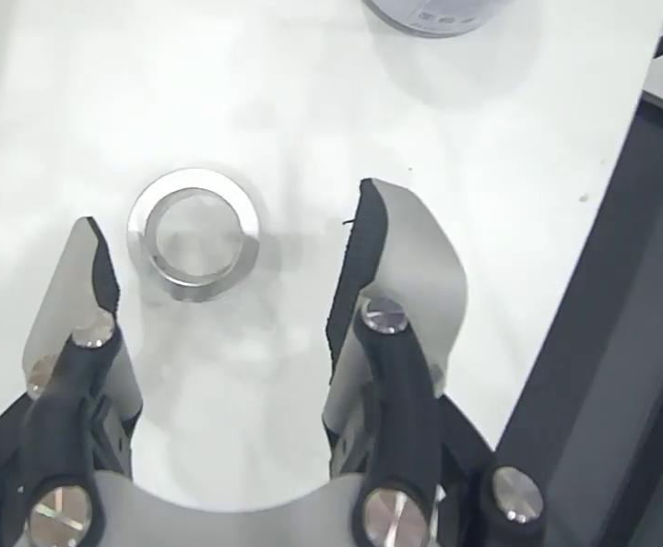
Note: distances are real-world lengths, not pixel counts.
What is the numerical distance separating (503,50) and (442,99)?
3.1 centimetres

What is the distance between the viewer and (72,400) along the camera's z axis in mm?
71

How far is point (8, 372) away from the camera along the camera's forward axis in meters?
0.169

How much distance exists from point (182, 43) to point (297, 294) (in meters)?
0.110

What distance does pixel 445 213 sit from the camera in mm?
185

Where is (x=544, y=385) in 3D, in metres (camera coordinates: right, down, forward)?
(0.325, 0.173, 0.770)

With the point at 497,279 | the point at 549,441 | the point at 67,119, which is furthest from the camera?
the point at 549,441

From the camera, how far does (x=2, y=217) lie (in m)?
0.156

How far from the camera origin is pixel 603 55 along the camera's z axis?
0.602 feet

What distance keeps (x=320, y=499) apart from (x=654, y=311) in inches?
33.94

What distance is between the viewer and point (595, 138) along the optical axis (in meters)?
0.189

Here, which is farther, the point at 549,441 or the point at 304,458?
the point at 549,441

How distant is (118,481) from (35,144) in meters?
0.150

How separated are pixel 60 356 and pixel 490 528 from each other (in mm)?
79

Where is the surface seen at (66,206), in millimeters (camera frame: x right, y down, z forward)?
(-107, -26, 160)

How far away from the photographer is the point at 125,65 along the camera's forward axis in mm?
154

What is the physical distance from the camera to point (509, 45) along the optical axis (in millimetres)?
177

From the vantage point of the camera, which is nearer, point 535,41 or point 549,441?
point 535,41

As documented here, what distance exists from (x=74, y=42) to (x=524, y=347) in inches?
8.73

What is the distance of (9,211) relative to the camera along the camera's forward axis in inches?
6.17

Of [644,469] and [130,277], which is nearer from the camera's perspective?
[130,277]

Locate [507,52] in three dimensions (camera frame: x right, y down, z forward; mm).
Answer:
(69, -87, 177)

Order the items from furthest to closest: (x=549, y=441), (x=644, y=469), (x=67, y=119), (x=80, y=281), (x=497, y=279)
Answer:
(x=549, y=441)
(x=644, y=469)
(x=497, y=279)
(x=67, y=119)
(x=80, y=281)
